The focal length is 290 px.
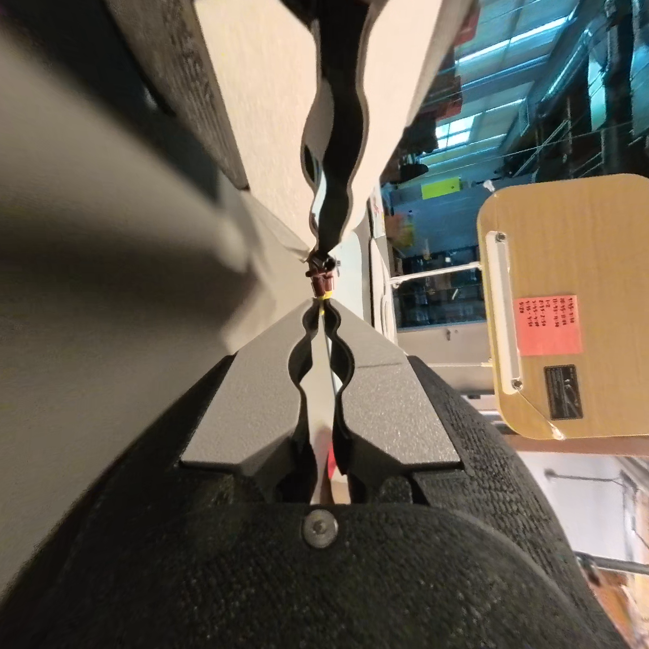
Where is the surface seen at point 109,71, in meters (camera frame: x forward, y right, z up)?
(0.083, -0.061, 0.072)

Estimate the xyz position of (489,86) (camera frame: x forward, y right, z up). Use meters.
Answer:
(4.796, 2.672, 3.872)

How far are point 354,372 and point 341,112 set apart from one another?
8.4cm

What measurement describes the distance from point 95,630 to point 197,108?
9.3 cm

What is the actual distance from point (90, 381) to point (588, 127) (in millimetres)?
5556

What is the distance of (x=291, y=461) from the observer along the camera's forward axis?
0.073 metres

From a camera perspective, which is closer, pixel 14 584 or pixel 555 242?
pixel 14 584

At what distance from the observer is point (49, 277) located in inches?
2.56

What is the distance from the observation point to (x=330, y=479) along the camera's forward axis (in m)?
0.186

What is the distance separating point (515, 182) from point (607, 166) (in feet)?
4.692

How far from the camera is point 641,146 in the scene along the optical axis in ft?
9.636

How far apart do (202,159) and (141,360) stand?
82 mm

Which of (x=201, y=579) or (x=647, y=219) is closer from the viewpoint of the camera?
(x=201, y=579)

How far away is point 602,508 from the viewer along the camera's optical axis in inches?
159.07

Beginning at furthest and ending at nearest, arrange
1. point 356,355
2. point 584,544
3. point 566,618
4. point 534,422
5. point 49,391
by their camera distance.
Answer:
point 584,544 → point 534,422 → point 356,355 → point 49,391 → point 566,618

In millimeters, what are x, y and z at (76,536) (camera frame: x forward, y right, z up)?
(64, -56, -48)

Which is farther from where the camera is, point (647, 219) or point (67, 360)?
point (647, 219)

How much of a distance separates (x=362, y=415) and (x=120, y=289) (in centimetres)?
7.4

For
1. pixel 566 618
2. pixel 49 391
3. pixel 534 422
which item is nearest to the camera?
pixel 566 618

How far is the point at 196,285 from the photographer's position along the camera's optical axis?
0.106 m

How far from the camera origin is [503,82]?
4768mm

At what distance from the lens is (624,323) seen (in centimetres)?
38.1

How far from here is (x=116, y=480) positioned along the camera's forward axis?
0.199 feet
